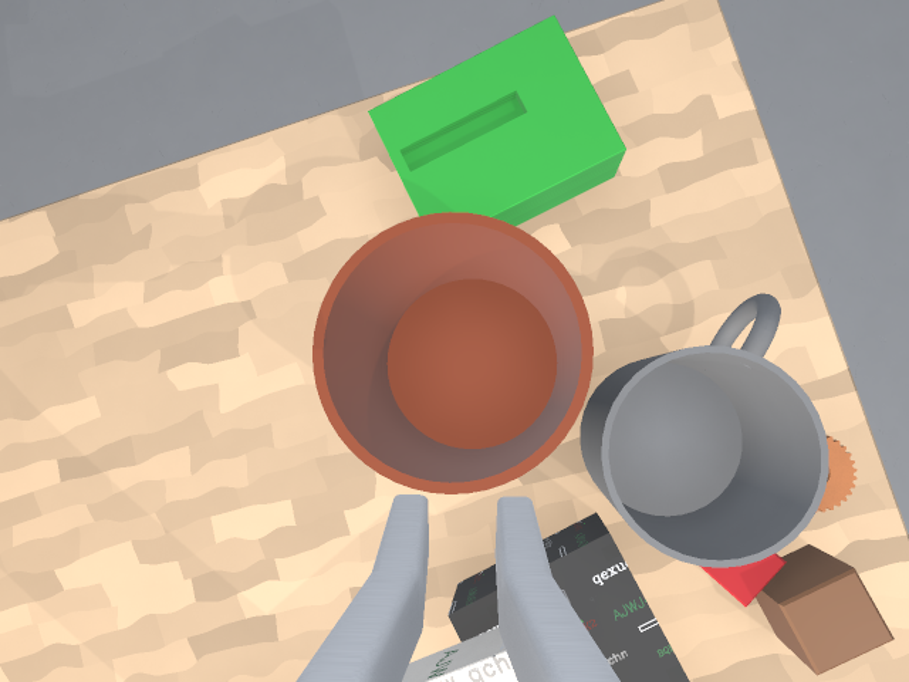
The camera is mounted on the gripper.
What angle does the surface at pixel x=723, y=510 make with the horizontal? 90°
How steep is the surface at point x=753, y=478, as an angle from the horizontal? 90°
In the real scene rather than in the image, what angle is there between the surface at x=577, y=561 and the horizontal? 0°
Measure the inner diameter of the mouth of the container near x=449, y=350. 10.6 cm
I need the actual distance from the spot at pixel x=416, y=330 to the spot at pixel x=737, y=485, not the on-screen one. 19.6 cm
